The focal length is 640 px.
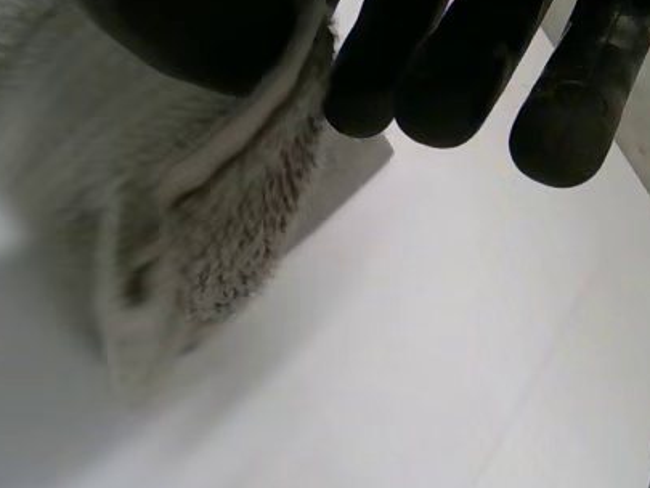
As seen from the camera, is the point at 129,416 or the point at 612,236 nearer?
the point at 129,416

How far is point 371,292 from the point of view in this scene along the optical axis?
34.3 centimetres

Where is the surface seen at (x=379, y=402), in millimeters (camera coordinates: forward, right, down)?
(321, 27, 78)

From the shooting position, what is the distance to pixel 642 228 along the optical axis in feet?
2.071

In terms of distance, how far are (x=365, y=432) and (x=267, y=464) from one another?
2.22 inches

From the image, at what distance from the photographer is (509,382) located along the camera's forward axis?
1.283 ft

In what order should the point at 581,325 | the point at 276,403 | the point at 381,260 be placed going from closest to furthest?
1. the point at 276,403
2. the point at 381,260
3. the point at 581,325

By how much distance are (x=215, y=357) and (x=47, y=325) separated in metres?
0.069

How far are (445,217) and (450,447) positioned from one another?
0.143m

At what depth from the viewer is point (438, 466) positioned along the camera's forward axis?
333 mm

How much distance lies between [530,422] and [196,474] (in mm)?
224

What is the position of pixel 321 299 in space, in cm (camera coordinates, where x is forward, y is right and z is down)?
(32.1, -0.1, 2.7)

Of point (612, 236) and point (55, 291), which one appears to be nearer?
point (55, 291)

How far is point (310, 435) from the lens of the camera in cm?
29.1

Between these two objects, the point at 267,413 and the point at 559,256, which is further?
the point at 559,256

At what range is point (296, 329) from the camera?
1.000ft

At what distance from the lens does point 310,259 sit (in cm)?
32.6

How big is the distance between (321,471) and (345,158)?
0.567ft

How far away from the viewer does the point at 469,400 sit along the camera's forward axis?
36.3 cm

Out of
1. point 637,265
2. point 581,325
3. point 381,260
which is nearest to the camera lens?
point 381,260

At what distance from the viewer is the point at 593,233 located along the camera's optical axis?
0.546 meters

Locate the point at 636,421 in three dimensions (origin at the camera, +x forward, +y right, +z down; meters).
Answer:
(0.482, 0.238, 0.135)

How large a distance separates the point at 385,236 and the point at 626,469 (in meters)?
0.258
